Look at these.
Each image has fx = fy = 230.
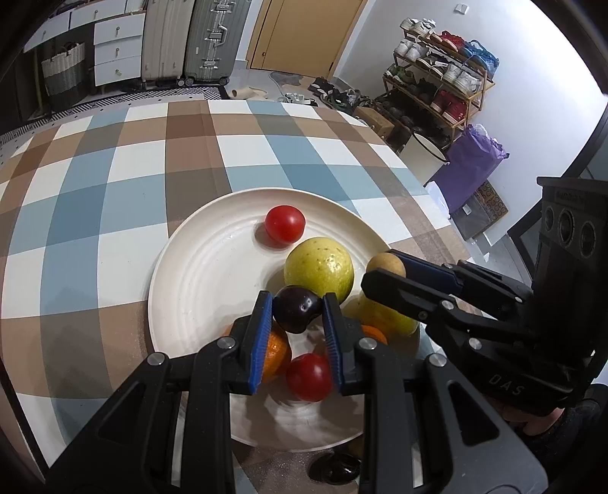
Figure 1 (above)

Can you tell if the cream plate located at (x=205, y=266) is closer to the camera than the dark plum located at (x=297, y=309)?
No
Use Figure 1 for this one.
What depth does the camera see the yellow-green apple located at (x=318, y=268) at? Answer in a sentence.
The depth is 16.5cm.
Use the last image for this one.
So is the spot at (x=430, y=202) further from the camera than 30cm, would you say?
Yes
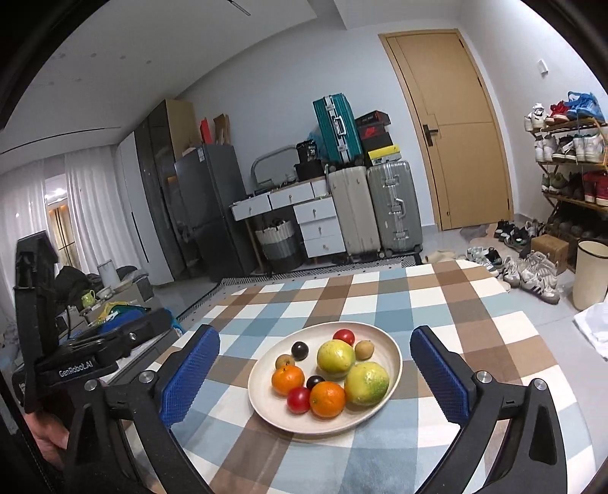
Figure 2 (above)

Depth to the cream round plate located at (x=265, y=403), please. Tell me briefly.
Close to 27.0cm.
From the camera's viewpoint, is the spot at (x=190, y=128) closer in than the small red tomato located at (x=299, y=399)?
No
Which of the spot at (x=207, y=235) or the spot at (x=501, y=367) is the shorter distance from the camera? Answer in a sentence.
The closer one is the spot at (x=501, y=367).
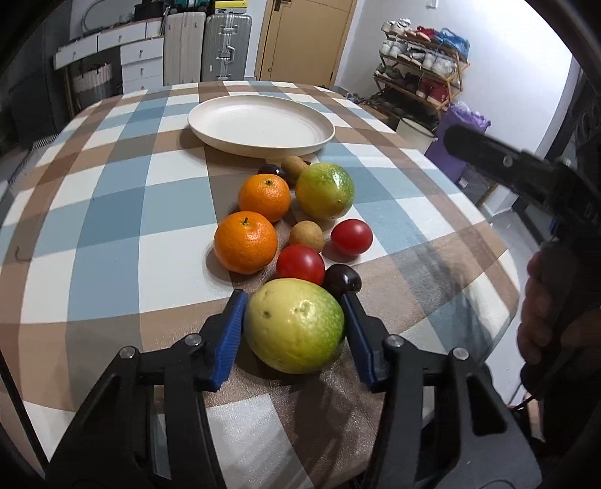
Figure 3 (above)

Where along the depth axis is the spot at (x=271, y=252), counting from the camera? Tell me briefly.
Somewhere near 16.9cm.
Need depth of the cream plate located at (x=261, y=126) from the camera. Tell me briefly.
35.3cm, roughly.
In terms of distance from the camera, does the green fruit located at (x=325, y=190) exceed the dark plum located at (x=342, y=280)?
Yes
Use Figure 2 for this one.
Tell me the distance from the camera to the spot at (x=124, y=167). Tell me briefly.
Roughly 259.8cm.
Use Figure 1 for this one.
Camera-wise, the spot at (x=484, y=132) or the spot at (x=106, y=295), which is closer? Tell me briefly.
Closer: the spot at (x=106, y=295)
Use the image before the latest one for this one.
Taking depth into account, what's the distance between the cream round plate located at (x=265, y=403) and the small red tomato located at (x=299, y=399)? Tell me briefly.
Close to 5.7cm.
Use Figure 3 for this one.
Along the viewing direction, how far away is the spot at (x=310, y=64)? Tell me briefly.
About 220.2cm.
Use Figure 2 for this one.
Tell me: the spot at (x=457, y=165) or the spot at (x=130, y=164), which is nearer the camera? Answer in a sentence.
I'd say the spot at (x=457, y=165).
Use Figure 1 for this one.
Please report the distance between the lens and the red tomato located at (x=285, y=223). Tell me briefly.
20.8cm.
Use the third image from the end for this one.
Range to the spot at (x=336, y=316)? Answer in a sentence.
The spot at (x=336, y=316) sits about 10.0cm away.
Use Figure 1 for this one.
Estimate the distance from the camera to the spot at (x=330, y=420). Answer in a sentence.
The depth is 13.9cm.
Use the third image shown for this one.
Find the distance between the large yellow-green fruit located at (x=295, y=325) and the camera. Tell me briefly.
Depth: 9.4cm.
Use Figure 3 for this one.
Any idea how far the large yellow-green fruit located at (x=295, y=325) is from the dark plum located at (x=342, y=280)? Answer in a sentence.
They're about 7.1cm apart.
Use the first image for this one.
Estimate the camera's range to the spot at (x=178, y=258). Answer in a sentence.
I'd say 16.8cm.
